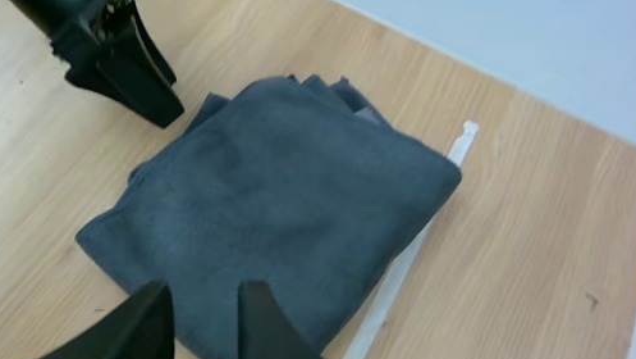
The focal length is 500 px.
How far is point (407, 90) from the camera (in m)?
0.430
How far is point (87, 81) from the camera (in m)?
0.312
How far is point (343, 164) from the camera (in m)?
0.357
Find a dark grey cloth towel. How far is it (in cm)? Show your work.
Location: (293, 194)
Edges: (184, 134), (365, 296)
Size in pixels = √((365 - 184)² + (296 - 134)²) = 243 px
Real size ≈ 17.0 cm
Distance from the camera = focal length · real size / size in pixels = 500 · 17.0 / 243 = 35.0 cm
